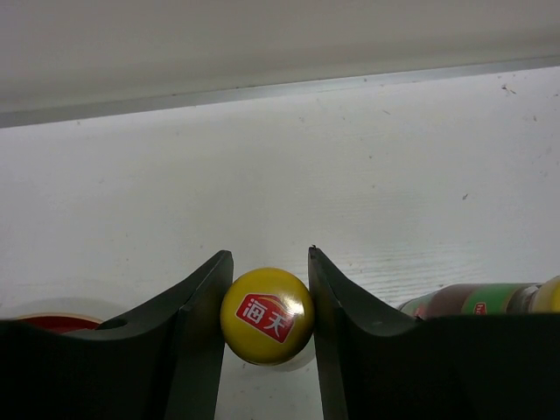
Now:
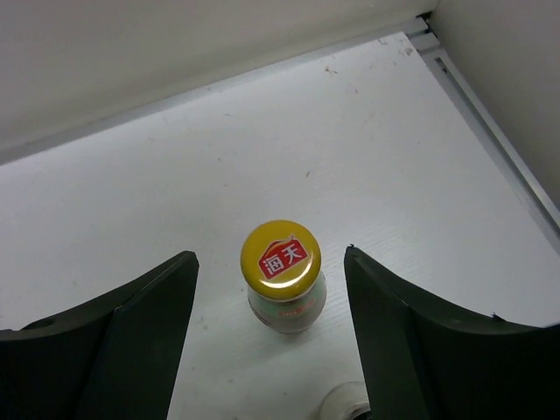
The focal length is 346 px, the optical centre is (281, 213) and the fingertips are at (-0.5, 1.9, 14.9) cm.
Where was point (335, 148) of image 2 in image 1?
[501, 176]
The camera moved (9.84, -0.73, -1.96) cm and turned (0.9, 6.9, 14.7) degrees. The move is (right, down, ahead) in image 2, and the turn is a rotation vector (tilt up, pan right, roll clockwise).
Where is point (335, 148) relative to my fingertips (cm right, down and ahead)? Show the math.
Match in image 1: (501, 176)
Lens distortion: small
Without the rotation = (501, 176) rotated by (-0.9, -6.9, -14.7) degrees = (432, 138)
Parallax in x = 432 - 335 = 97 px
Pixels from centre = 432 - 281 = 151 px
Depth = (focal length * move right - pixels from centre * move ahead) / parallax = (346 * 9.84 - 151 * (-1.96)) / 97 = (3404.64 - (-295.96)) / 97 = 3700.6 / 97 = 38.2 cm
Right of the camera = (x - centre x) * depth / focal length = (335 - 281) * 38.2 / 346 = 6.0 cm
Down from the camera = (y - centre y) * depth / focal length = (148 - 213) * 38.2 / 346 = -7.2 cm
Offset = (right, down, depth) - fingertips = (6.0, -7.2, 38.2) - (-0.5, 1.9, 14.9) = (6.5, -9.1, 23.3) cm
Between the fingers? no
